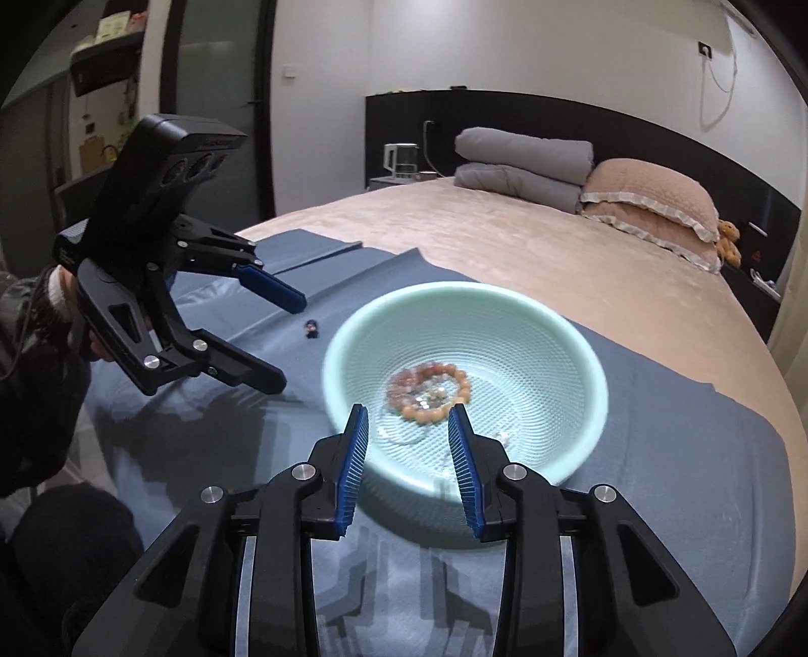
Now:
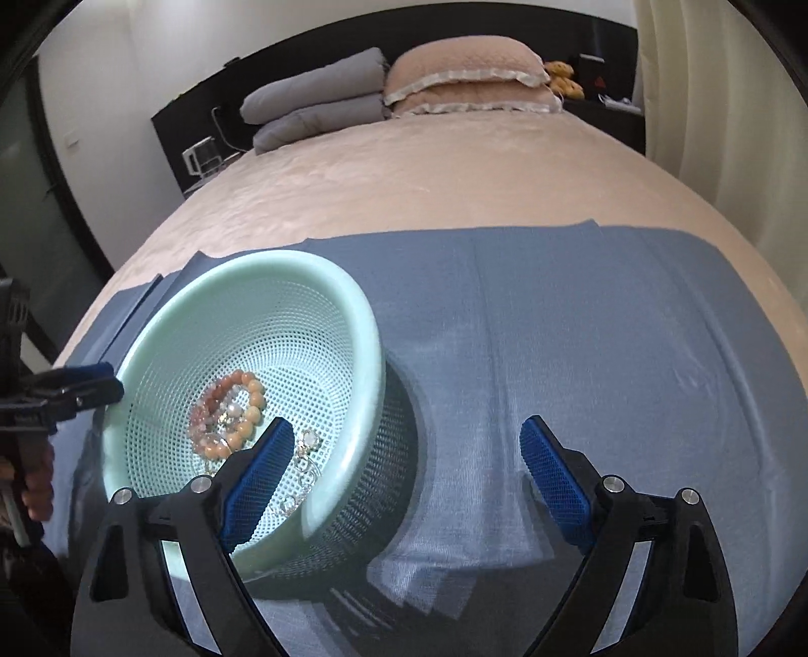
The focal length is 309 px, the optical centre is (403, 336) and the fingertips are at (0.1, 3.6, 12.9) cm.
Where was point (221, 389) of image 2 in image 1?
[433, 371]
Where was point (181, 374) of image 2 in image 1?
[394, 343]
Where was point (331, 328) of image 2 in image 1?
[547, 375]
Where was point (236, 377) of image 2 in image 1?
[449, 369]
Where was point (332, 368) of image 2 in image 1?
[530, 400]
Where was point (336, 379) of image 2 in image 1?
[533, 408]
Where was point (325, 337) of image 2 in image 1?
[540, 377]
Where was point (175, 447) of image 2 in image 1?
[373, 391]
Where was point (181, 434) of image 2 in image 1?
[382, 385]
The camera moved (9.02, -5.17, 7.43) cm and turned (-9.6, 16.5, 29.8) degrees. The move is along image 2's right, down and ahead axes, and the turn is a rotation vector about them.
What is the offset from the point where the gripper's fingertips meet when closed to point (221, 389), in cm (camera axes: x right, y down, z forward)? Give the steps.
In image 1: (433, 371)
Lens distortion: too large to triangulate
Depth by eye: about 20.6 cm
Right of the camera: about -14.0 cm
Down from the camera: about 4.1 cm
Offset = (right, down, depth) - fingertips = (-14.0, 4.1, 20.6) - (0.1, 3.6, 12.9) = (-14.1, 0.5, 7.7) cm
Between the fingers? no
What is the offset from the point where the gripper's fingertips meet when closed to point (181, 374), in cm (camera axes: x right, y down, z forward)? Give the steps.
In image 1: (394, 343)
Lens distortion: too large to triangulate
Depth by eye: about 19.1 cm
Right of the camera: about -17.1 cm
Down from the camera: about 2.9 cm
Offset = (right, down, depth) - fingertips = (-17.1, 2.9, 19.1) - (0.1, 3.6, 12.9) = (-17.2, -0.7, 6.2) cm
Between the fingers? no
